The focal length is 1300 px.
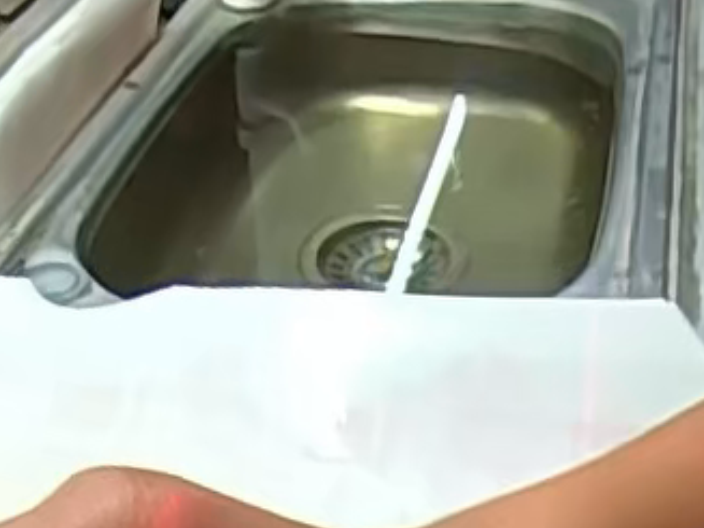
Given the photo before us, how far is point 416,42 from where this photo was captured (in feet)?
3.350

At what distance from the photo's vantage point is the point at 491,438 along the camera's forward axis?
536mm

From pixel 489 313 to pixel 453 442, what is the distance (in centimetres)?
6.3

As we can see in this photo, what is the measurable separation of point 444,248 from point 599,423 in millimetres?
290

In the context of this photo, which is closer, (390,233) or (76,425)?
(76,425)

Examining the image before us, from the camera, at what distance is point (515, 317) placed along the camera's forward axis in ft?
1.851

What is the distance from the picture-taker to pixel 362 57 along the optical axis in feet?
3.411

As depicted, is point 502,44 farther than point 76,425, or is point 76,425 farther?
point 502,44

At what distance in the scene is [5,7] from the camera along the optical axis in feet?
3.152

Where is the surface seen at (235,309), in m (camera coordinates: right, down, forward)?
(-0.053, 0.021, 0.592)

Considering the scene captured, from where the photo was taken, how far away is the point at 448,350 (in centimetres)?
55.5

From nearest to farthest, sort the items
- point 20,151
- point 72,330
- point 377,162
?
point 72,330, point 20,151, point 377,162

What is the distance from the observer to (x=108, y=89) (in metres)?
0.853

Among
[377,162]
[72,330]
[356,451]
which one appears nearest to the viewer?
[356,451]

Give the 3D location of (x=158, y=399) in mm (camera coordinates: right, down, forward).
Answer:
(-85, 60, 565)

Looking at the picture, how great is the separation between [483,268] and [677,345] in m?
0.267

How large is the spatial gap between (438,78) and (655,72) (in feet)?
0.858

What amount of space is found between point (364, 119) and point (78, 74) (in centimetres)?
20.3

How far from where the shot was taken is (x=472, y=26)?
0.997m

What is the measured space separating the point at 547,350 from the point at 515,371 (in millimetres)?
17

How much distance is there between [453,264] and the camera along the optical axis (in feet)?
2.645

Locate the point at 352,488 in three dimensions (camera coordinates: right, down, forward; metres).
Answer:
(0.000, 0.092, 0.529)
